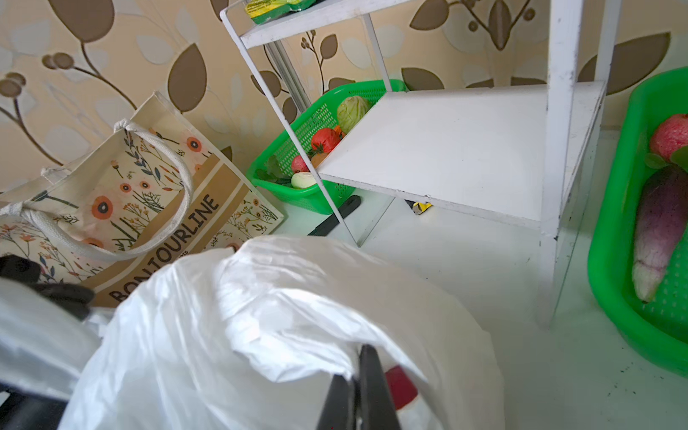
> please estimate depth for the spot at <556, 134>
In m, please. Roughly is fine.
0.16 m
> At what distance from the camera does the spot at <119, 116> appear in m? Roughly is fine.
0.62 m
> In the actual world, the spot at <651, 97> is how far from the spot at <119, 116> in m? Roughly is fine.
0.91 m
> What's the depth of the spot at <411, 177> in this frame in m? Roughly is fine.
0.31 m
